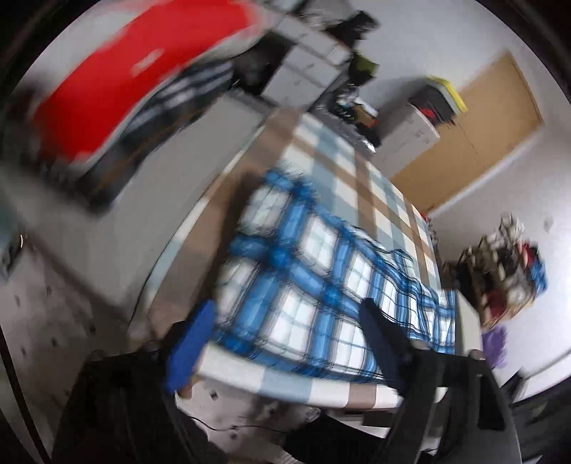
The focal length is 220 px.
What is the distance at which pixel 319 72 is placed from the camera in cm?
101.1

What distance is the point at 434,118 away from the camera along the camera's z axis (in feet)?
3.553

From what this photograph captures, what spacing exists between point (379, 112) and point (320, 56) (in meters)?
0.807

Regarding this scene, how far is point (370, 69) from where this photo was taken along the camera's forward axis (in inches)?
39.51

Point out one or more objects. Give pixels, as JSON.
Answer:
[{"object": "blue-and-white plaid garment", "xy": [307, 271]}, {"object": "table", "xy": [360, 178]}, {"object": "tan door", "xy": [475, 132]}]

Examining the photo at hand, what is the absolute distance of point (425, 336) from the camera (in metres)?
0.380

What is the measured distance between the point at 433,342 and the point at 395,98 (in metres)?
1.795

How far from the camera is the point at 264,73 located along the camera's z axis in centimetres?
117.1

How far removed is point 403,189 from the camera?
2.001 meters

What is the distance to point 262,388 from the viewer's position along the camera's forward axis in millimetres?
193

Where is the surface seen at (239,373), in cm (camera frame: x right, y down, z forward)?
(-4.5, 13.1, 19.1)

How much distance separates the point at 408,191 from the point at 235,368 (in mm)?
2363

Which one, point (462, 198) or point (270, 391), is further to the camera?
point (462, 198)

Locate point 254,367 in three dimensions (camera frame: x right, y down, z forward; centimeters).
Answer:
(-3.1, 12.8, 20.2)

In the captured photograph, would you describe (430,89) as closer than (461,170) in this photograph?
Yes

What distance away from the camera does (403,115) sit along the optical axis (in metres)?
1.160

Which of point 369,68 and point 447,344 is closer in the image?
point 447,344

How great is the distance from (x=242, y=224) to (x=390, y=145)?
1419 mm
